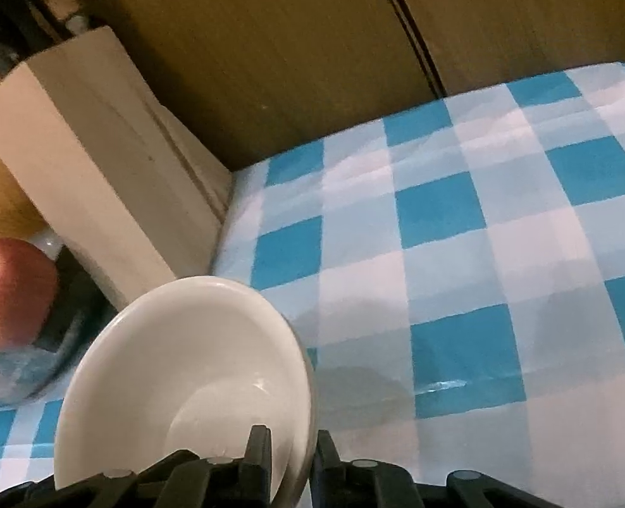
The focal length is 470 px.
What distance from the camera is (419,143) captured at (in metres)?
0.349

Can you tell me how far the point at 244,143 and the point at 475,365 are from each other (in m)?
0.299

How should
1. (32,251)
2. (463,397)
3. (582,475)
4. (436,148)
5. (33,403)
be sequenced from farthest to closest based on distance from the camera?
(33,403) > (436,148) > (32,251) > (463,397) > (582,475)

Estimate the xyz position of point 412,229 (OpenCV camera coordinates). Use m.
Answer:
(0.063, -0.017, 0.295)

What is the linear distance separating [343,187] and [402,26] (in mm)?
140

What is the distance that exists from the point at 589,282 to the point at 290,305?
181 mm

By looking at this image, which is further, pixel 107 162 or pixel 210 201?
pixel 210 201

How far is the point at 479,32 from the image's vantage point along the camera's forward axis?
0.329 m

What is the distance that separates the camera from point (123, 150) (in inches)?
11.95

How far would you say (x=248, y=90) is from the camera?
38.9 cm

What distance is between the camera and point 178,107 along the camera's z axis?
400 millimetres

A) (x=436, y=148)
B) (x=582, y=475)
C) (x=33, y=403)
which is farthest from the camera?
(x=33, y=403)

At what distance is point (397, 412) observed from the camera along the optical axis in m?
0.219

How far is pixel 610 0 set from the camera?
28.1 centimetres

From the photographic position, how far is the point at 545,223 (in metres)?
0.251

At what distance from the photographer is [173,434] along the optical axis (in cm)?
17.6

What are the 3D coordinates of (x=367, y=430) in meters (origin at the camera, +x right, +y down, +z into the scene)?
(0.028, 0.086, 0.220)

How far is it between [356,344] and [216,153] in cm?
25.8

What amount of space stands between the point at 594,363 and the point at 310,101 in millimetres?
304

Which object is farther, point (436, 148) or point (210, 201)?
point (210, 201)

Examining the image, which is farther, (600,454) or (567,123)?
(567,123)

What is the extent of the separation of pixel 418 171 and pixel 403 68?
10.1 centimetres

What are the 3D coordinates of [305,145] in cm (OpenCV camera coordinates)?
(-0.6, -9.8, 41.8)
